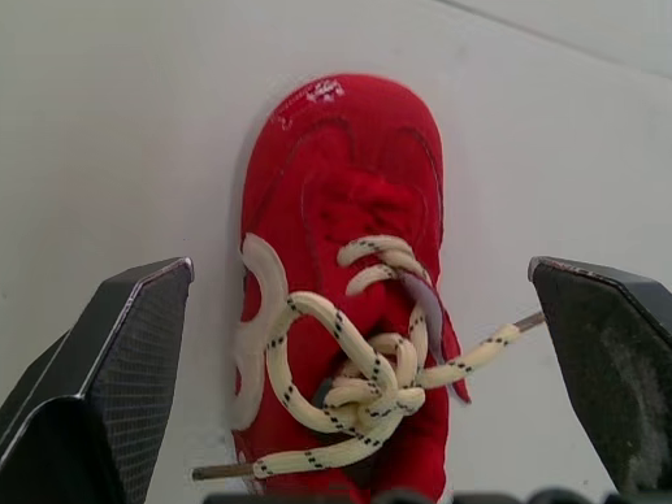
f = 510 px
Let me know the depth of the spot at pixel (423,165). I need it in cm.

17.9 centimetres

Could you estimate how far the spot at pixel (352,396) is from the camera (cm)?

10.8 centimetres

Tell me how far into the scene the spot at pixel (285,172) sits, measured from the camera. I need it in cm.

16.2 centimetres

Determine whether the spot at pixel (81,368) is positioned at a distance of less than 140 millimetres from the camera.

yes

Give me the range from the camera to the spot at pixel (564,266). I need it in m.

0.089 metres

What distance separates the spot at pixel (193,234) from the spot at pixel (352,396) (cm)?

8.3 centimetres

